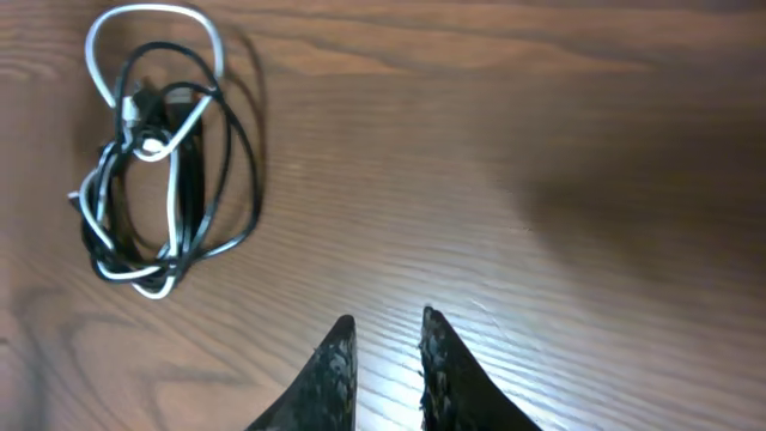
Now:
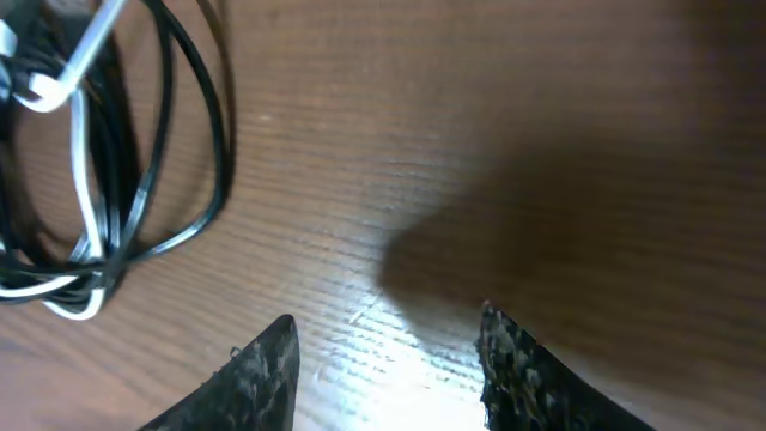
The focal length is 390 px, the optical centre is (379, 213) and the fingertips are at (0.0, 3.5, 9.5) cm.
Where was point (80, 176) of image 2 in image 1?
[170, 204]
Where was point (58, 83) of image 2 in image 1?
[164, 144]
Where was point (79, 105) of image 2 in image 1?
[174, 160]
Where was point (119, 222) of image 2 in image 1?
[190, 235]
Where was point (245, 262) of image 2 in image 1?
[277, 258]
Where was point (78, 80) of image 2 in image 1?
[176, 144]
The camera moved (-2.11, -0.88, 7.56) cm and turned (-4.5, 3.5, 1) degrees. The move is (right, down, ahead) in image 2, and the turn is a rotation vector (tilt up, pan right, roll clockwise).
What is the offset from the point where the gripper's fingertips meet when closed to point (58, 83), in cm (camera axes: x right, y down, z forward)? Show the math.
In image 1: (164, 144)
Lens distortion: small
Without the rotation = (164, 144) rotated by (4.5, -3.5, -1) degrees = (126, 113)
Parallax in x = 126 - 58 = 68 px
Pixels from centre = 126 - 379 = -253 px
Depth = (focal length * move right - pixels from centre * move ahead) / parallax = (390 * (-2.11) - (-253) * 7.56) / 68 = (-822.9 - (-1912.68)) / 68 = 1089.78 / 68 = 16.0 cm
Right of the camera ≈ -13.4 cm
Down from the camera ≈ -5.4 cm
Offset = (right, down, depth) - fingertips = (-13.4, -5.4, 16.0) - (0.0, 3.5, 9.5) = (-13.4, -8.9, 6.5) cm
Would the fingertips close on that exact spot? no
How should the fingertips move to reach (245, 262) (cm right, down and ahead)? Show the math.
In image 1: (277, 258)
Lens distortion: small
Without the rotation = (277, 258) rotated by (4.5, -3.5, -1) degrees = (252, 230)
Parallax in y = 230 - 262 = -32 px
Pixels from centre = 230 - 213 = 17 px
Depth = (focal length * move down - pixels from centre * move ahead) / parallax = (390 * (-0.88) - 17 * 7.56) / (-32) = (-343.2 - 128.52) / (-32) = -471.72 / (-32) = 14.7 cm
Right of the camera = (x - centre x) * depth / focal length = (245 - 379) * 14.7 / 390 = -5.1 cm
Down from the camera = (y - centre y) * depth / focal length = (262 - 213) * 14.7 / 390 = 1.8 cm
Offset = (right, down, depth) - fingertips = (-5.1, 1.8, 14.7) - (0.0, 3.5, 9.5) = (-5.1, -1.7, 5.2) cm
Would the fingertips close on that exact spot? no
